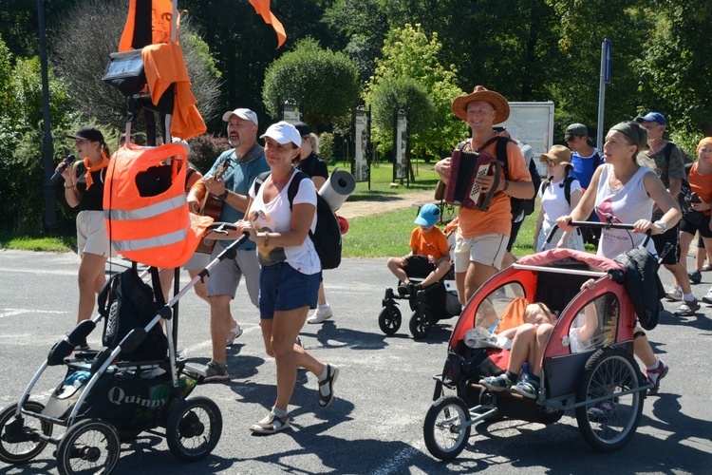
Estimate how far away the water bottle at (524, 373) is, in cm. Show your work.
Edge pixels: (526, 361), (522, 381)
Actual span ≈ 12.2 cm
Span in the image = √((526 - 522)² + (381 - 361)²) = 20 px
Focal length ≈ 860 px
Depth = focal length × actual span / span in the image = 860 × 12.2 / 20 = 524.6 cm
